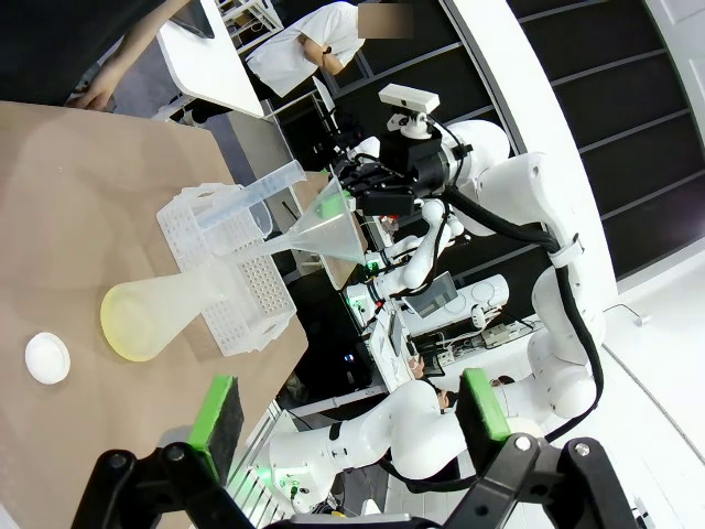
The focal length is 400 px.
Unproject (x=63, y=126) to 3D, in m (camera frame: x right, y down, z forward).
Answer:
(-0.408, -0.208, 0.437)

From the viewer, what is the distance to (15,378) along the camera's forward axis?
0.28 m

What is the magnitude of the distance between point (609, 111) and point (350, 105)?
309.9cm

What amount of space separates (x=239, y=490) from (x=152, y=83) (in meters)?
2.53

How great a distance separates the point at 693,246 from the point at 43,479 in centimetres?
619.7

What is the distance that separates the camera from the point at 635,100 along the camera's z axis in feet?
11.79

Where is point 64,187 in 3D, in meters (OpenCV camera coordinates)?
(-0.371, -0.109, 0.417)

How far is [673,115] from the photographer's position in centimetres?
351.4

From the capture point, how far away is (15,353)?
0.29 metres

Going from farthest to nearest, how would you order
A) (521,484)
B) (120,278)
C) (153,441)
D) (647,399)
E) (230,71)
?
1. (647,399)
2. (230,71)
3. (120,278)
4. (153,441)
5. (521,484)

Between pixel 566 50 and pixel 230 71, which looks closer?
pixel 230 71

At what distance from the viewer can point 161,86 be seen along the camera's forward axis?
2.30m

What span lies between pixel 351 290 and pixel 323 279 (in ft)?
0.75

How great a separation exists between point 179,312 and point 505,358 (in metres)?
4.43

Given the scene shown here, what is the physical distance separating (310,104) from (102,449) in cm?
454.3

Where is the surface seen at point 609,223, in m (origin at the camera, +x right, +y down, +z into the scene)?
(3.158, -0.594, 4.110)

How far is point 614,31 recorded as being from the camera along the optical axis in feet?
11.09

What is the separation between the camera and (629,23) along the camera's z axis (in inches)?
129.70

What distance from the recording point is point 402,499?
2.90 metres

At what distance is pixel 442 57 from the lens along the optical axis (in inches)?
156.24

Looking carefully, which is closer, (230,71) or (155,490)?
(155,490)

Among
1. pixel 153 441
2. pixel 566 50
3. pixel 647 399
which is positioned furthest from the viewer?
pixel 566 50

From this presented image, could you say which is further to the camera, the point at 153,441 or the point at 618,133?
the point at 618,133
